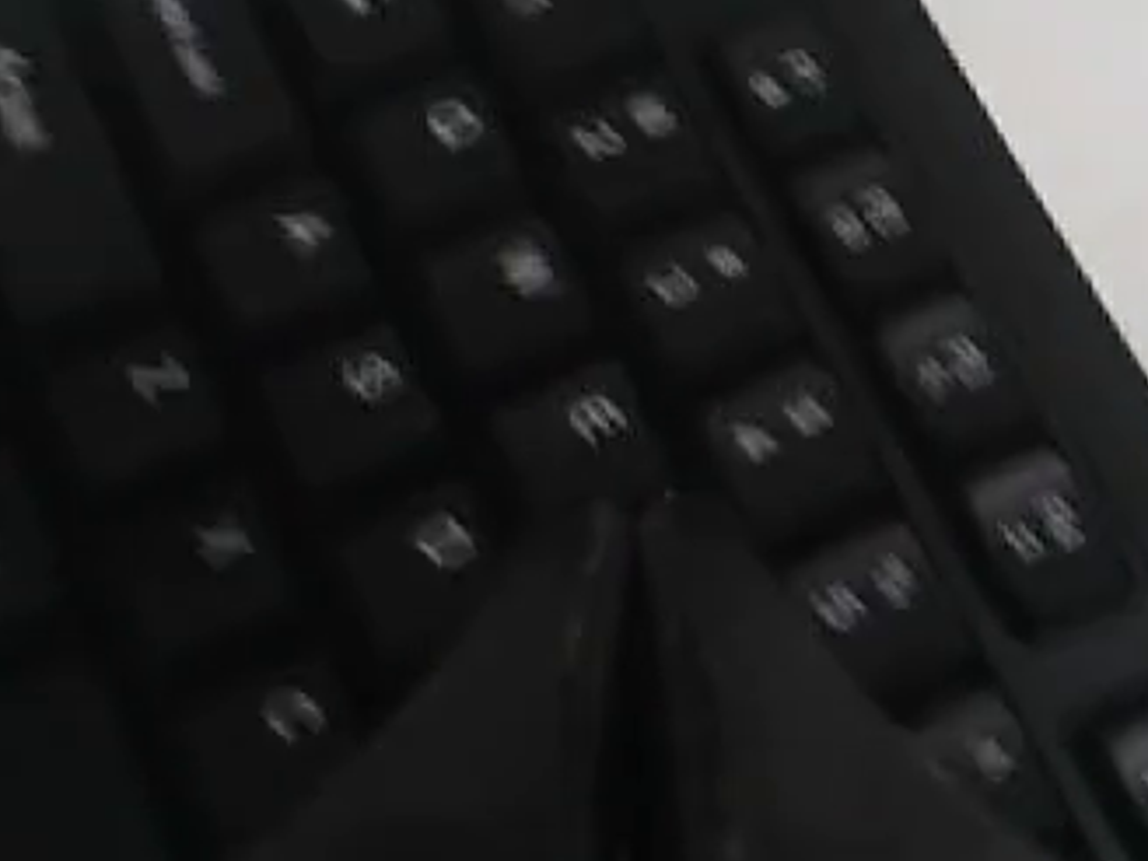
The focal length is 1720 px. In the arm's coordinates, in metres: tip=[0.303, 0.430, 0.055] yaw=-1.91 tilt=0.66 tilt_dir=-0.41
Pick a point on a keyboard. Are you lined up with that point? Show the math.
Keyboard: pixel (124, 320)
Going straight down, the gripper lands at: (572, 733)
Offset right in the image ≈ -0.047 m
Offset up in the image ≈ 0.039 m
Image right, in the arm's axes = (cos(yaw), sin(yaw)) = (cos(-1.91), sin(-1.91)) = (-0.333, -0.943)
Image up, in the arm's axes = (-sin(yaw), cos(yaw)) = (0.943, -0.333)
Move = offset right × image right + offset up × image up = -0.047 × (-0.333, -0.943) + 0.039 × (0.943, -0.333) = (0.052, 0.031) m
Goal = tip + move = (0.303, 0.430) + (0.052, 0.031) = (0.355, 0.461) m
Length of the move = √(0.052² + 0.031²) = 0.061 m
Lined up (within 0.02 m)? 0.061 ≥ 0.02, so no
